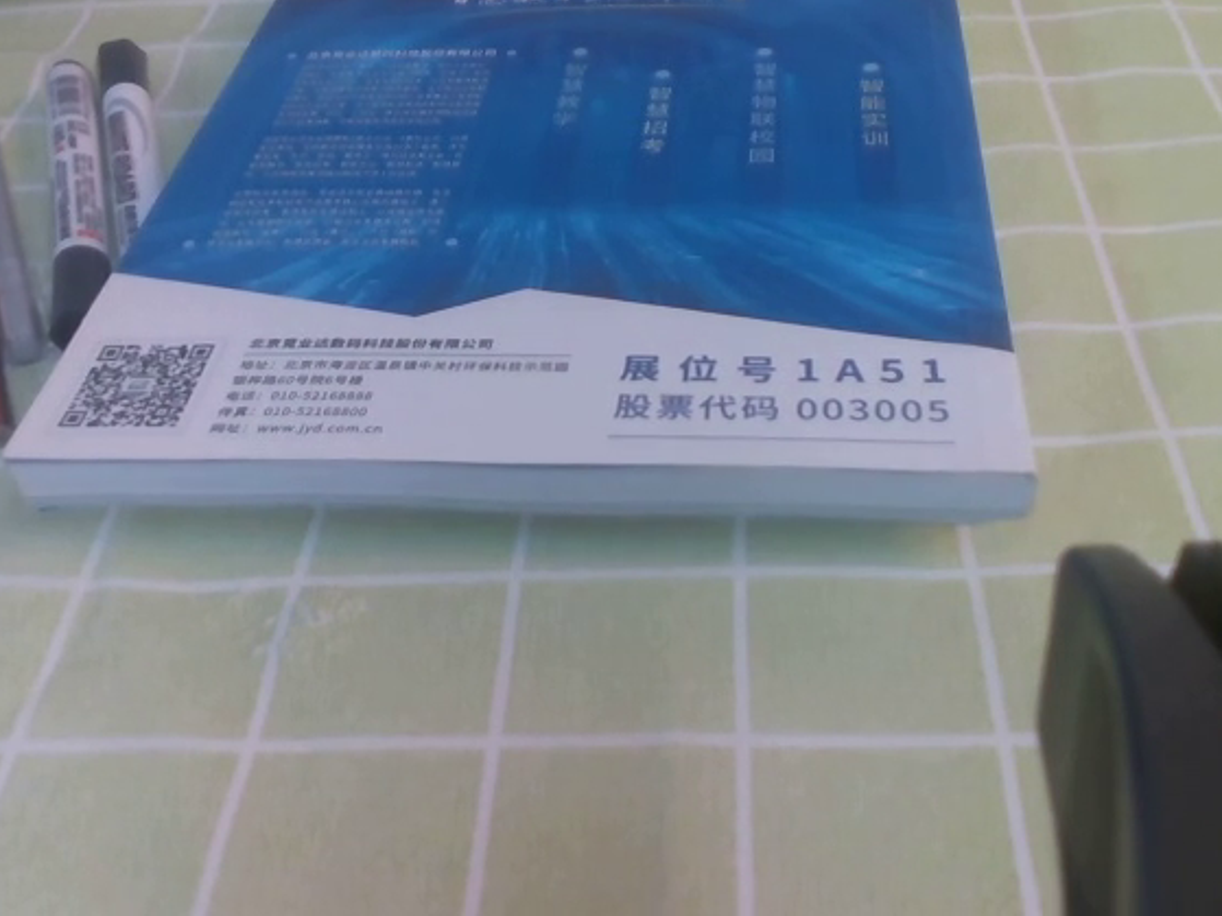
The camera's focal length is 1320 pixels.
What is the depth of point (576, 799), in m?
0.240
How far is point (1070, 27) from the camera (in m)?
0.424
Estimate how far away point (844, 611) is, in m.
0.265
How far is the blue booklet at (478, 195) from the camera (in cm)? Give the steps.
Physical span ≈ 20.6 cm
Endpoints: (158, 195), (987, 195)
Span in pixels = 987 − 158 = 829 px
Depth = focal length × physical span / span in pixels = 1320 × 20.6 / 829 = 32.8 cm
